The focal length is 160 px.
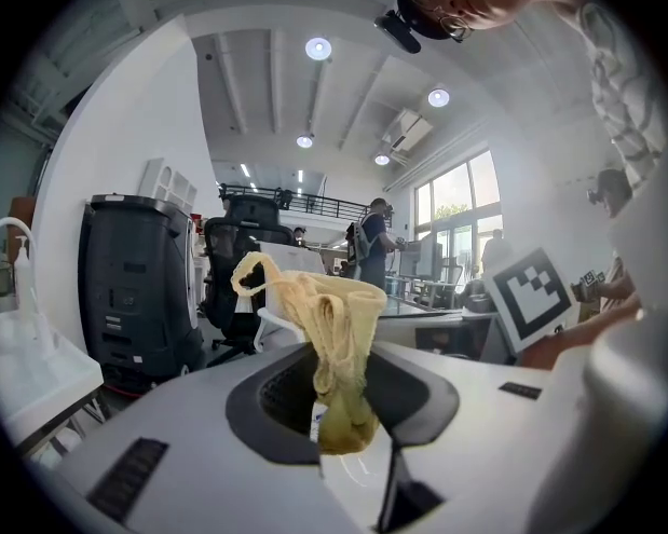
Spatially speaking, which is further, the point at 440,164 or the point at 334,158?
the point at 334,158

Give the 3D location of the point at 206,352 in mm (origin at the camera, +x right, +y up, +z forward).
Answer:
(-1014, -688, 1027)

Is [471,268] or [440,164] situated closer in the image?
[471,268]

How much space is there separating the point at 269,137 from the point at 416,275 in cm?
657.4

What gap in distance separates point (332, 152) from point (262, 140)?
2.651 meters

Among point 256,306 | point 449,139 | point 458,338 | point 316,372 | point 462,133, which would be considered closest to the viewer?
point 316,372

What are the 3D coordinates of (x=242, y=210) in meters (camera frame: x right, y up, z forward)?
(-0.501, 0.305, 0.794)

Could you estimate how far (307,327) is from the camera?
0.097 meters

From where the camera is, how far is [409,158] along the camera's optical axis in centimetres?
486.9

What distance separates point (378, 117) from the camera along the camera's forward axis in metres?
3.903

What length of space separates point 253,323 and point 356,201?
631.7cm

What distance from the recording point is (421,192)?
17.598 ft

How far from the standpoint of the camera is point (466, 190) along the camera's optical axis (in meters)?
3.556

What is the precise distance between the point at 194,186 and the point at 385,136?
5.216m

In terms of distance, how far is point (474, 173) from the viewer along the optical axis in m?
3.217

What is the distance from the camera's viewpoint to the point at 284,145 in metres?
4.982

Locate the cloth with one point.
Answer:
(332, 312)

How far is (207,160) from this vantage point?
2.272 meters
